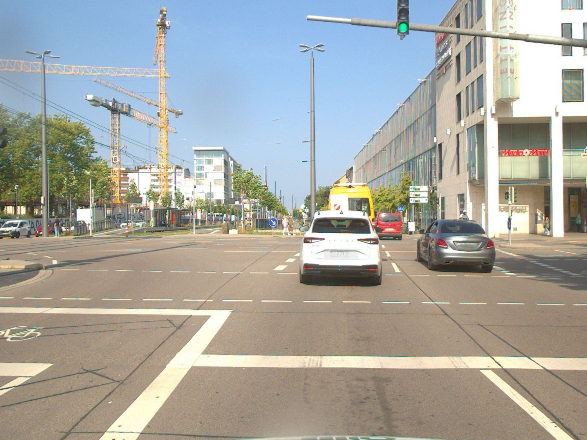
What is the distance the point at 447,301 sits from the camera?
10.6 m

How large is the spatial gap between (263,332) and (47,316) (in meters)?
3.41

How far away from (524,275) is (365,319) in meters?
8.33

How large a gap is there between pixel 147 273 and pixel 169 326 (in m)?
7.24

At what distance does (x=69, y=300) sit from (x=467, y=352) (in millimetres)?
7157

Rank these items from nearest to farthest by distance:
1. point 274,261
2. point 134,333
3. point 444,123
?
point 134,333, point 274,261, point 444,123

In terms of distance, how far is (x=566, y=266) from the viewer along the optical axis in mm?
17877

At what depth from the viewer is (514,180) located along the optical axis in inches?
1980

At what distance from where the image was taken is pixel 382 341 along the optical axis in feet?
24.1

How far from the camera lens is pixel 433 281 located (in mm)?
13869

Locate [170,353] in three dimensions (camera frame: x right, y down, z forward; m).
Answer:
(-1.38, 1.44, 6.74)

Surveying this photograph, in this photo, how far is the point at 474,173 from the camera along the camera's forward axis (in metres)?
50.5

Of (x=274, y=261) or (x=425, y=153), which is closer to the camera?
(x=274, y=261)

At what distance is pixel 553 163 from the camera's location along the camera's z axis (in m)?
46.6

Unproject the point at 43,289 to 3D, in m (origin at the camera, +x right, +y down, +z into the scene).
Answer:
(-4.96, 1.32, 11.98)

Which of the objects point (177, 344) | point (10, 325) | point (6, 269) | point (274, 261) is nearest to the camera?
point (177, 344)

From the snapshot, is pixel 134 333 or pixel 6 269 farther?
pixel 6 269

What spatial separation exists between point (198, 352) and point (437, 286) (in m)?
7.43

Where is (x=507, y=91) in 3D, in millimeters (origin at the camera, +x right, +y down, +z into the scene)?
(16588, -9499, 45174)

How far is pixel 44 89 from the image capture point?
4996 centimetres

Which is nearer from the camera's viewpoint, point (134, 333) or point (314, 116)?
point (134, 333)

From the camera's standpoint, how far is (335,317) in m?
8.95

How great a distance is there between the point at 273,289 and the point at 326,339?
493 cm
